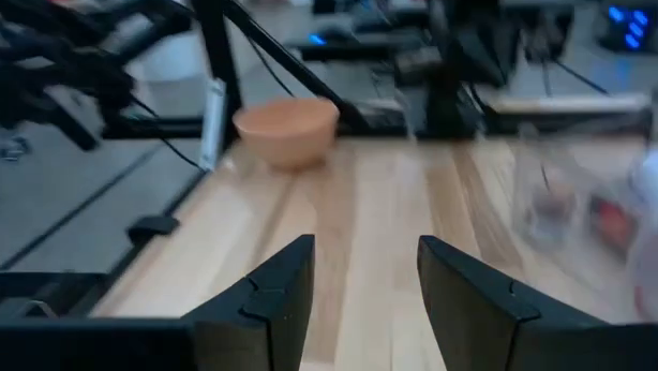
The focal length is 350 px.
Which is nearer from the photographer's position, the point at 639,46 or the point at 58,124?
the point at 58,124

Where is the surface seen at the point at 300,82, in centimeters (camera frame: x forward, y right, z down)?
(57.3, -4.6, -16.9)

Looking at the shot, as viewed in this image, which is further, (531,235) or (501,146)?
(501,146)

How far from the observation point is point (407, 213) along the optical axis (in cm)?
41.4

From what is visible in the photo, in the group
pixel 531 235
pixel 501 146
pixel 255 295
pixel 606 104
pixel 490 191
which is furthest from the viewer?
pixel 606 104

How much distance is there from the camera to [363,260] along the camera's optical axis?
1.167 ft

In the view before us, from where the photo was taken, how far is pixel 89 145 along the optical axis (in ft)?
2.033

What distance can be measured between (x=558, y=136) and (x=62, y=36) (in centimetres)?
82.0

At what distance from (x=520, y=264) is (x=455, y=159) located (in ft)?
0.712

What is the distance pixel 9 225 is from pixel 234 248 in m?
2.313

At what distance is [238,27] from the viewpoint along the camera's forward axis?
55.1cm

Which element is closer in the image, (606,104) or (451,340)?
(451,340)

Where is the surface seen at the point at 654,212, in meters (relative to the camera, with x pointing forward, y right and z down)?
(0.181, 0.174, 0.015)

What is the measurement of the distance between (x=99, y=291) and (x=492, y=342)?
1.294 ft

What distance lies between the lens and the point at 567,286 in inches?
11.94

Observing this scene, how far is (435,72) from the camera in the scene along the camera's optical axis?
38.4 centimetres

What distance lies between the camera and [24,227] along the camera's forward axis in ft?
6.334

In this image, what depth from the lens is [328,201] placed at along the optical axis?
45.0cm

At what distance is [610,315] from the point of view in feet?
0.906

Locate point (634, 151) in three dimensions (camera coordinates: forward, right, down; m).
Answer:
(0.490, 0.441, -0.049)

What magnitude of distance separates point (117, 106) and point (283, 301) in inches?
28.89

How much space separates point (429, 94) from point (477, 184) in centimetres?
19.7

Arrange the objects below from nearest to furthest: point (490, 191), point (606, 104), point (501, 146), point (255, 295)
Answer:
point (255, 295)
point (490, 191)
point (501, 146)
point (606, 104)
